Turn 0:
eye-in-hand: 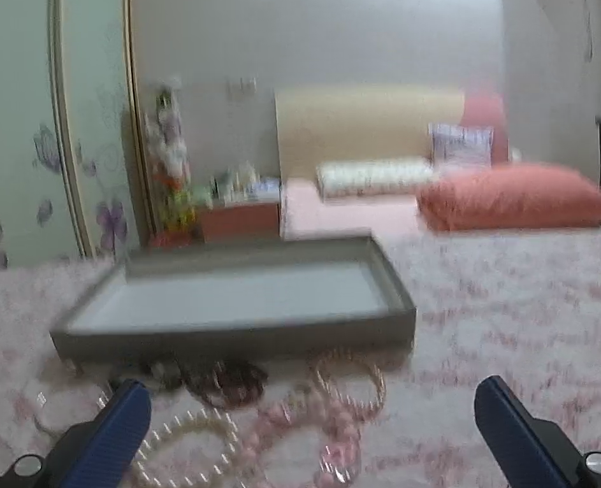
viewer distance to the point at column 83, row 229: 1.61 metres
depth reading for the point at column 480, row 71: 2.24 metres
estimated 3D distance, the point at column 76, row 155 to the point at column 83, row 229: 0.34 metres
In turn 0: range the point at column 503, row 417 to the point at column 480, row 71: 2.72 metres
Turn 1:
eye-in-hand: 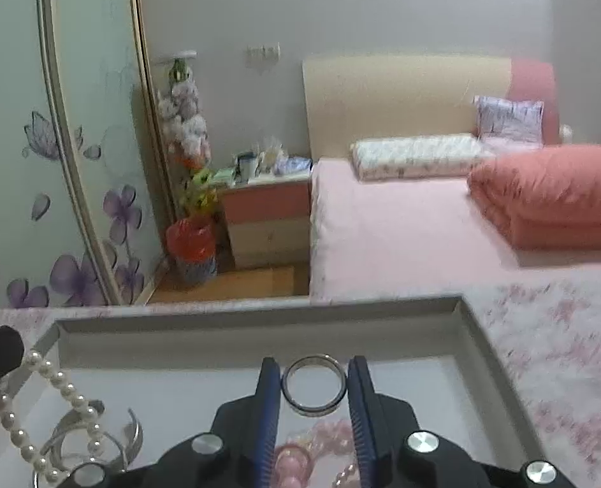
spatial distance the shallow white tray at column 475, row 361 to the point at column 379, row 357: 0.07 metres
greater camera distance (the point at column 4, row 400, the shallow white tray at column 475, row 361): the shallow white tray at column 475, row 361
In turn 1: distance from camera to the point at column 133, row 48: 1.86 metres
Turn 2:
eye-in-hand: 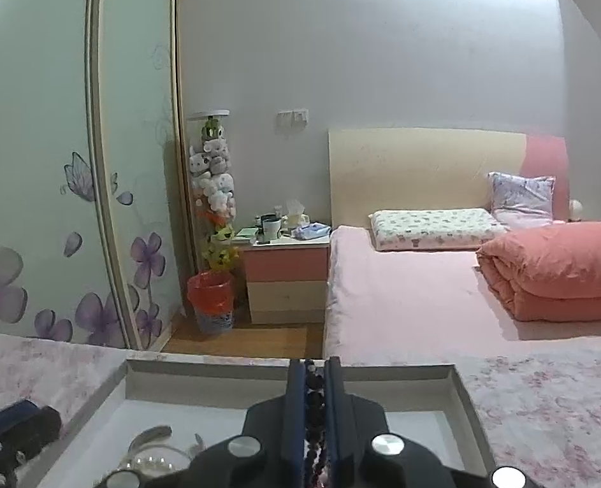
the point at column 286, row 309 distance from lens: 2.09 metres
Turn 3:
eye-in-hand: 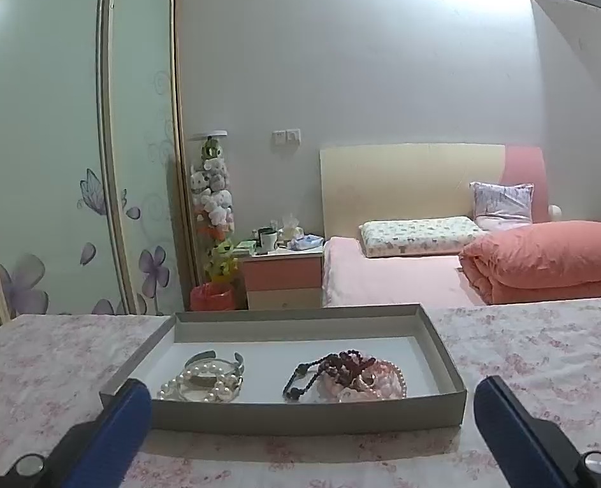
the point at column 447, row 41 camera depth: 2.18 metres
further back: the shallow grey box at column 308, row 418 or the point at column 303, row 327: the point at column 303, row 327
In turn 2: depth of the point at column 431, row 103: 2.09 metres
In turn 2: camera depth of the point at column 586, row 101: 1.94 metres
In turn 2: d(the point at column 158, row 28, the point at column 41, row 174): 1.25 metres
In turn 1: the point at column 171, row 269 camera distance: 2.18 metres
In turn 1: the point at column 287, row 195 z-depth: 1.90 metres
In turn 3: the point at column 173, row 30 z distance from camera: 2.25 metres
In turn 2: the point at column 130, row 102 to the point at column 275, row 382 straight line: 1.75 metres
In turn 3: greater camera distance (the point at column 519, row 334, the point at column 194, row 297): the point at column 194, row 297
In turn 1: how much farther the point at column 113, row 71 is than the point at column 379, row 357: 1.42 metres
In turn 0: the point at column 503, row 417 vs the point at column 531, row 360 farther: the point at column 531, row 360
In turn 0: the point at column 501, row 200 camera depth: 1.21 metres
